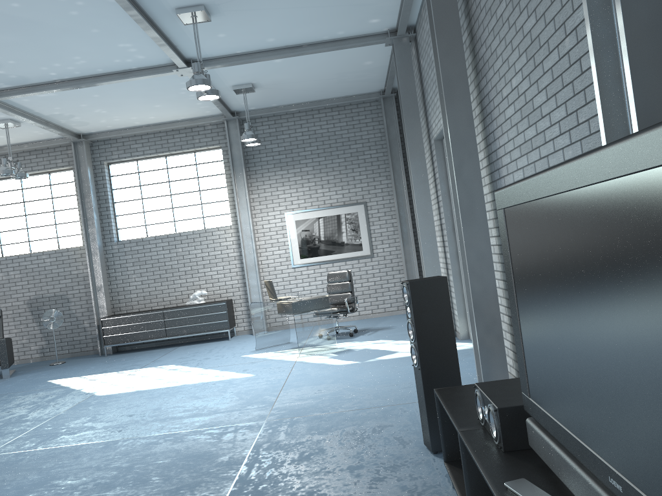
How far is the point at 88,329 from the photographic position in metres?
10.6

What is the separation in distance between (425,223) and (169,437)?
4100 millimetres

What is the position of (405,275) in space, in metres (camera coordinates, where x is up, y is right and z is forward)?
(-0.48, 1.31, 10.07)

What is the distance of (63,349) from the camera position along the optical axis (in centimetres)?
1061

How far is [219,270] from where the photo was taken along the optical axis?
1050 centimetres

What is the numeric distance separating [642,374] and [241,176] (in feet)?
31.4

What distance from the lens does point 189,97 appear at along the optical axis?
9.02 m

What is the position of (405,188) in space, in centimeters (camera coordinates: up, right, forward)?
(105, 131, 1014)

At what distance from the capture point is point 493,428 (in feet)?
7.01

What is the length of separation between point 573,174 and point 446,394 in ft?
6.08

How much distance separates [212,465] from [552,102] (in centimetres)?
303

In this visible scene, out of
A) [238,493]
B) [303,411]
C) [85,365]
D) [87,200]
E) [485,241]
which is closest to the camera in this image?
[238,493]

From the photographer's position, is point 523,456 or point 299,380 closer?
point 523,456

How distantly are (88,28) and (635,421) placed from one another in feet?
21.3

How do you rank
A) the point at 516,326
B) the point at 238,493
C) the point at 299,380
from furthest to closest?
the point at 299,380 → the point at 238,493 → the point at 516,326

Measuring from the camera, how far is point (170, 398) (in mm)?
5933

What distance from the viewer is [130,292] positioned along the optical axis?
34.6ft

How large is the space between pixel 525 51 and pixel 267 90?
6383mm

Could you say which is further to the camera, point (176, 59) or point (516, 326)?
point (176, 59)

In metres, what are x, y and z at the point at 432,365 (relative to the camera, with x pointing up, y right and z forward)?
(-0.71, 0.61, 3.43)

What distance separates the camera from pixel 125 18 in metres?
6.00

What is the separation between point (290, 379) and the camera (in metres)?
6.09

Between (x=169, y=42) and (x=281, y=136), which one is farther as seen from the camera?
(x=281, y=136)
